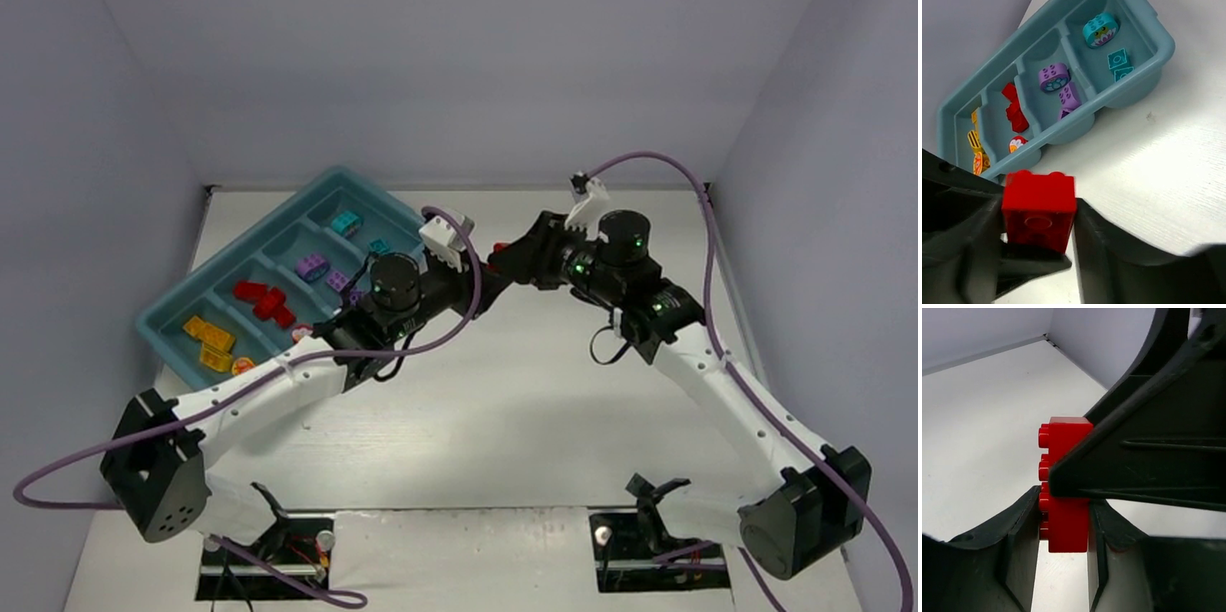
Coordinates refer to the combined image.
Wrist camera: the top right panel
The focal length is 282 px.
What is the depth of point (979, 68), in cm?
64.8
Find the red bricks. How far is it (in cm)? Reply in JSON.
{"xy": [1014, 112], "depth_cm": 62.1}
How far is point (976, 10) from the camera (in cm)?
71.8
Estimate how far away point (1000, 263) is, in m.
0.14
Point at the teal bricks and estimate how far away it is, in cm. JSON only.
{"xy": [1100, 28], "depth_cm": 51.4}
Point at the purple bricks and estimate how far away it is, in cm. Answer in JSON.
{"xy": [1053, 76], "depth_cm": 55.0}
